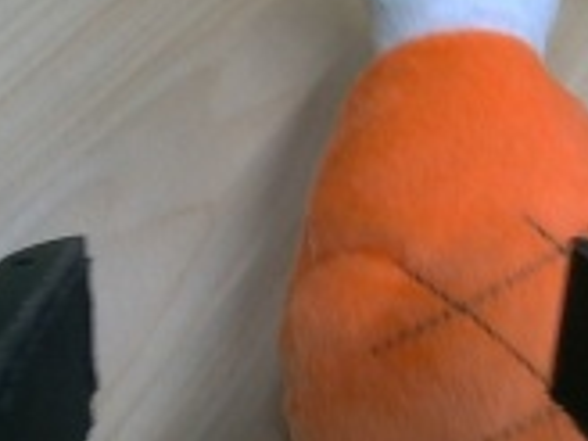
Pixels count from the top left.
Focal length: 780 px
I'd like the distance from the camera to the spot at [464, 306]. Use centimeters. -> Around 12.4 cm.
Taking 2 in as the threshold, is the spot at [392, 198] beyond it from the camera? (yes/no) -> Yes.
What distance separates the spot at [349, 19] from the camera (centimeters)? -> Around 20.3 cm.
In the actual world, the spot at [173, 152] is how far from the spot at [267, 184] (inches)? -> Around 0.9 in.
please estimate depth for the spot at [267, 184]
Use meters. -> Around 0.180 m.
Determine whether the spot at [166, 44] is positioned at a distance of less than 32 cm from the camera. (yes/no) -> Yes.
